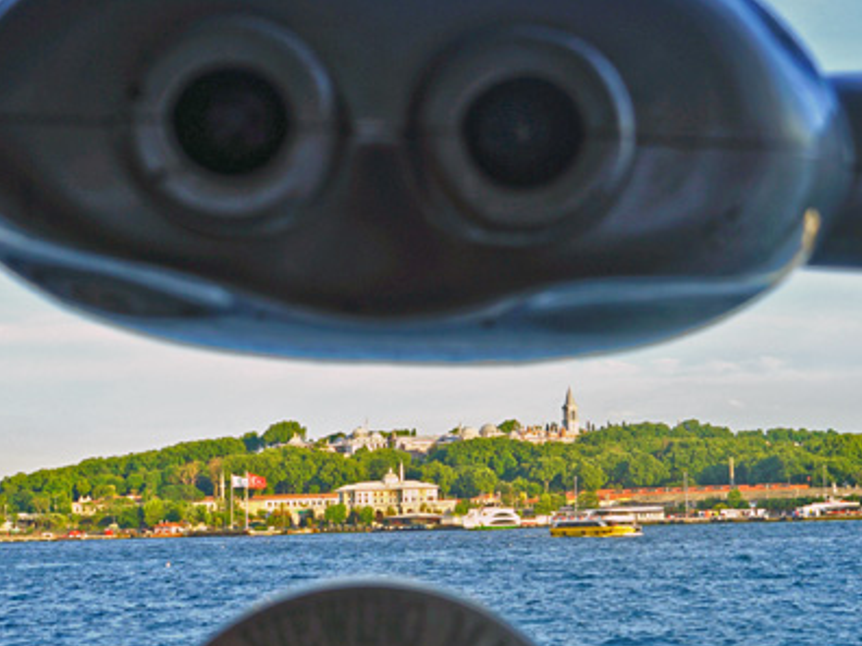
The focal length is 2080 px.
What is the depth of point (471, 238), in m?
0.451
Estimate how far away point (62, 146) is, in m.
0.454
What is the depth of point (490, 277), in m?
0.455
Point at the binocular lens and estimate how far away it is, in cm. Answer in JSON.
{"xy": [523, 131], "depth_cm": 45.0}
